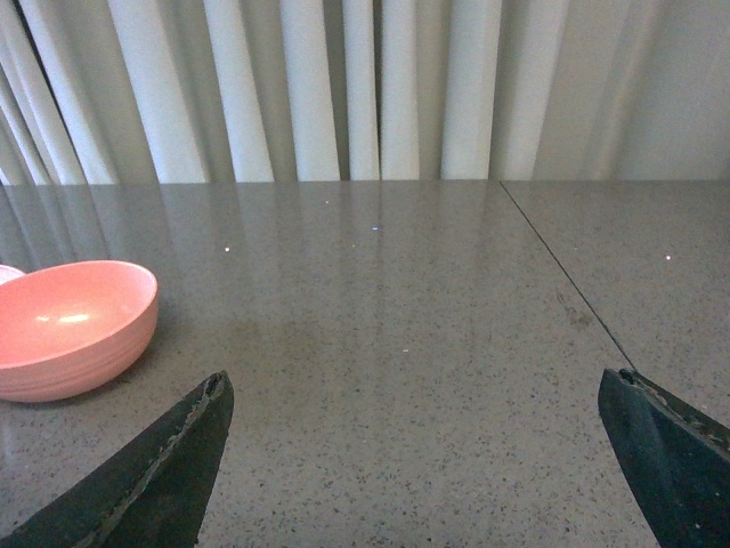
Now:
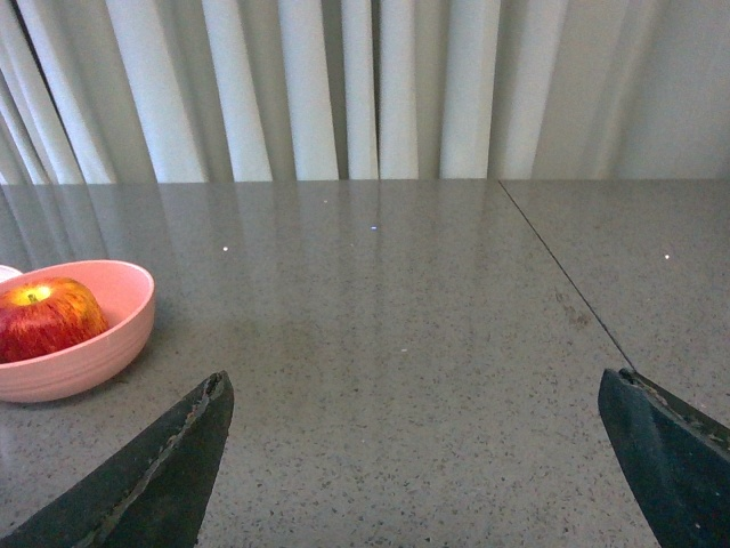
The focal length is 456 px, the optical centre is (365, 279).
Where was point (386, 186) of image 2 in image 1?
[387, 187]
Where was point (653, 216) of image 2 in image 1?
[653, 217]
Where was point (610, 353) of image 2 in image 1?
[611, 354]
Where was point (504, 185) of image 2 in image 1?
[506, 186]
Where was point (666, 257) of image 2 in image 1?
[667, 258]
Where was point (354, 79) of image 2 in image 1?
[355, 80]
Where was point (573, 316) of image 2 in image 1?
[574, 317]
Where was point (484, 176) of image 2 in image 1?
[485, 177]
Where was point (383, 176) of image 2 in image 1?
[385, 177]
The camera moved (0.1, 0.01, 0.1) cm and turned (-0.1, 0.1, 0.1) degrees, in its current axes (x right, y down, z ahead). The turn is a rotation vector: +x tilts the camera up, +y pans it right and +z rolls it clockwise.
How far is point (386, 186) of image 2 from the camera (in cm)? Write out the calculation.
Match in image 1: (387, 187)
Lens distortion: small
Corrected for the turn = (387, 187) rotated by (0.1, -0.1, -0.1) degrees = (386, 186)
Parallax in x = 386 - 386 = 0 px, too small to triangulate
Depth by eye ≈ 67.5 cm
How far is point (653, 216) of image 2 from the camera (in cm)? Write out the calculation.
Match in image 1: (653, 217)
Lens distortion: small
Corrected for the turn = (653, 217) rotated by (0.1, -0.1, -0.1) degrees = (652, 216)
Parallax in x = 652 - 653 = -1 px, too small to triangulate
Depth by eye ≈ 57.6 cm
